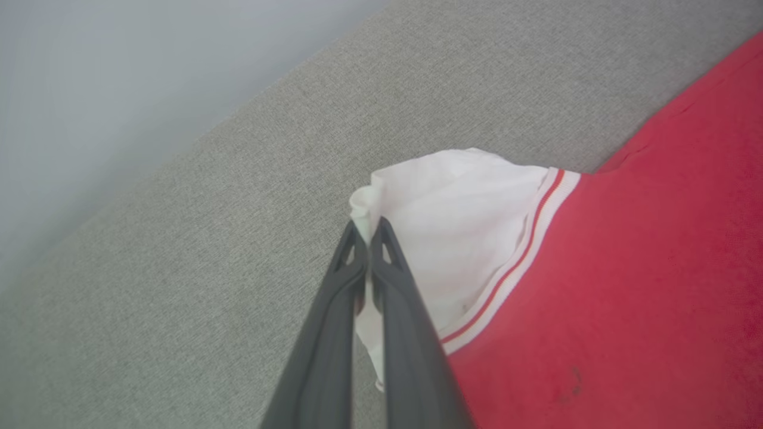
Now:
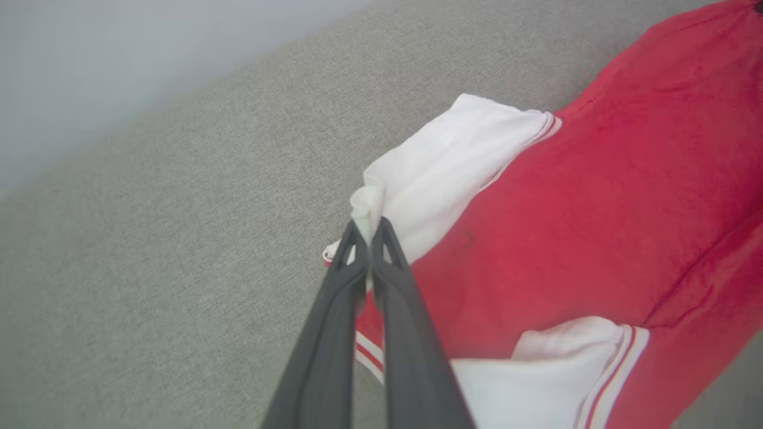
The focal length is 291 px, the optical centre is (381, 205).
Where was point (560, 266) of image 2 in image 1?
[682, 410]
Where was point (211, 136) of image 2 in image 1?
[225, 214]
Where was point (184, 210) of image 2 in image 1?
[202, 324]
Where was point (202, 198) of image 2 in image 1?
[222, 308]
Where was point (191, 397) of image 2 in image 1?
out of view
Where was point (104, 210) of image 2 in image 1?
[105, 315]
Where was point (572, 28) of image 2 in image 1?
[683, 53]
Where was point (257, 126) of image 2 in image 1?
[282, 201]
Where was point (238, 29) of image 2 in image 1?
[242, 41]
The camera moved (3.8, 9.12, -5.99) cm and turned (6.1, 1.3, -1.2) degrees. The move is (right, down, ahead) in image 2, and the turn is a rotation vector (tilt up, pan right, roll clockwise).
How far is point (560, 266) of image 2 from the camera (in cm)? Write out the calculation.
In image 1: (682, 410)
Lens distortion: too large to triangulate
Depth by eye ≈ 19.9 cm
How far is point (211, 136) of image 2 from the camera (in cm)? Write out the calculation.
In image 1: (225, 214)
Lens distortion: small
Corrected for the turn = (225, 214) rotated by (-6.1, -1.3, 1.2) degrees = (215, 242)
Shift in y = 242 - 136 = 106 px
Pixels from centre = 242 - 205 = 37 px
Depth = (focal length · move down - pixels from centre · move ahead) / shift = (291 · 9.12 - 37 · (-5.99)) / 106 = (2653.92 - (-221.63)) / 106 = 2875.55 / 106 = 27.1 cm
